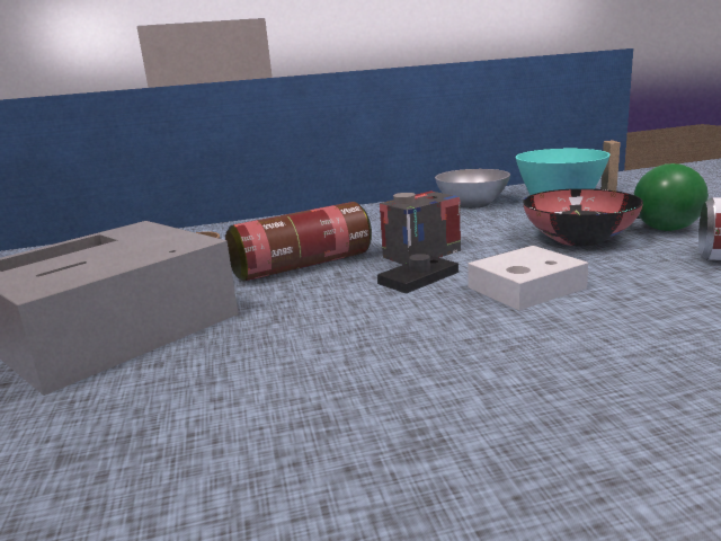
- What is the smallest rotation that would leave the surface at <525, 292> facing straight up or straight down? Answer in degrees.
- 90°.
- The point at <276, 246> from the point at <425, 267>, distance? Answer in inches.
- 5 inches.
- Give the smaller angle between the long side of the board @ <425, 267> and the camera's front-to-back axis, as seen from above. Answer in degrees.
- 51°.
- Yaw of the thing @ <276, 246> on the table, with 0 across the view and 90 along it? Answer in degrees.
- 28°.
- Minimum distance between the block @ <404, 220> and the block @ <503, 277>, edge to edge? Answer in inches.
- 3 inches.
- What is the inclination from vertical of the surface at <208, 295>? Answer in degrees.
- 0°.
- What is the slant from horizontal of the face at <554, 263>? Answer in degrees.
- 4°.
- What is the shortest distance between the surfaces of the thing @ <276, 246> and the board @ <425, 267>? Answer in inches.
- 2 inches.
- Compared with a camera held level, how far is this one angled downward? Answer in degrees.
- 19°.
